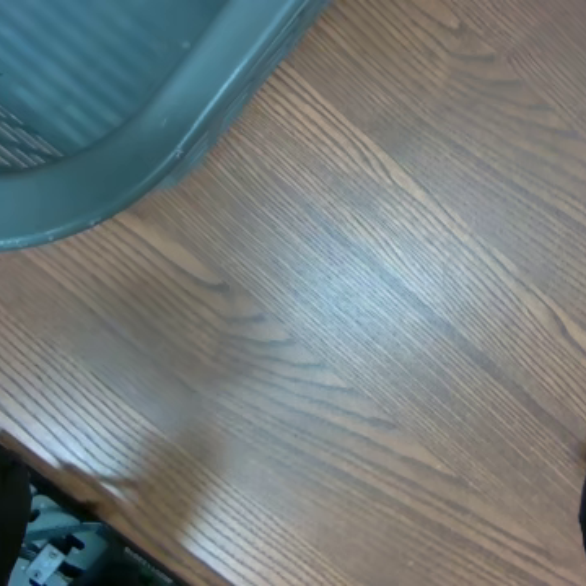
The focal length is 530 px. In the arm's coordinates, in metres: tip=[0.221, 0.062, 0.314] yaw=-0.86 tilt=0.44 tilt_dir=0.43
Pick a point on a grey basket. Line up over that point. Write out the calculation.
Grey basket: pixel (51, 104)
Going straight down, the gripper lands at: (241, 323)
Offset right in the image ≈ -0.143 m
Offset up in the image ≈ 0.162 m
Image right, in the arm's axes = (cos(yaw), sin(yaw)) = (cos(-0.86), sin(-0.86)) = (0.652, -0.758)
Image up, in the arm's axes = (-sin(yaw), cos(yaw)) = (0.758, 0.652)
Move = offset right × image right + offset up × image up = -0.143 × (0.652, -0.758) + 0.162 × (0.758, 0.652) = (0.030, 0.214) m
Goal = tip + move = (0.221, 0.062) + (0.030, 0.214) = (0.251, 0.276) m
Length of the move = √(0.030² + 0.214²) = 0.216 m
Lined up before moving (within 0.02 m)? 0.216 ≥ 0.02, so no
